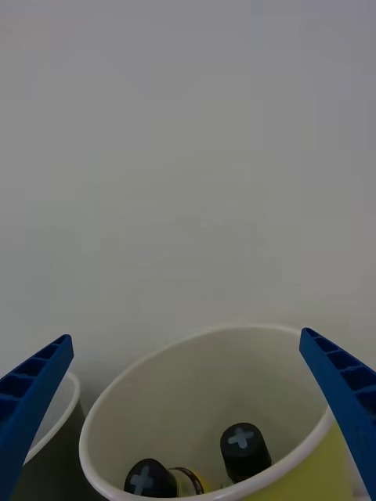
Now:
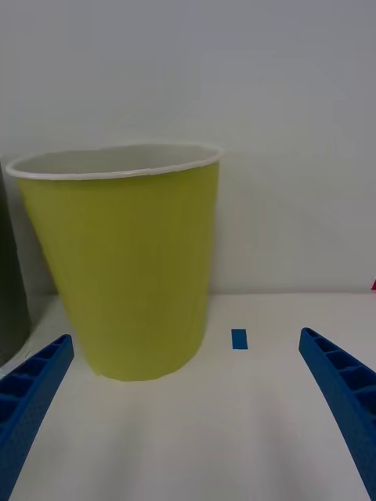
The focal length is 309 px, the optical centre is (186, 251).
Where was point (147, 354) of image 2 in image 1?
out of view
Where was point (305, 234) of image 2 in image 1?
out of view
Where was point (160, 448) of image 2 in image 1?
out of view
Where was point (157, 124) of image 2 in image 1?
[236, 310]
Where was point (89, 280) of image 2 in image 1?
out of view
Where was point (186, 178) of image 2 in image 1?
[312, 467]
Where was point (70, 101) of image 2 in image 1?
[139, 306]
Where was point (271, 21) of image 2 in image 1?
[344, 180]
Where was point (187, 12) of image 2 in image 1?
[245, 197]
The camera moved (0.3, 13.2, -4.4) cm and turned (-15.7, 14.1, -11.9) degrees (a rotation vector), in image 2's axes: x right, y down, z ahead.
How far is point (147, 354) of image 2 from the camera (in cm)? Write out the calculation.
In image 1: out of view, so can't triangulate
Depth ≈ 32.1 cm
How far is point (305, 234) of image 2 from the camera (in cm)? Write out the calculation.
In image 1: out of view, so can't triangulate
Depth ≈ 44.7 cm
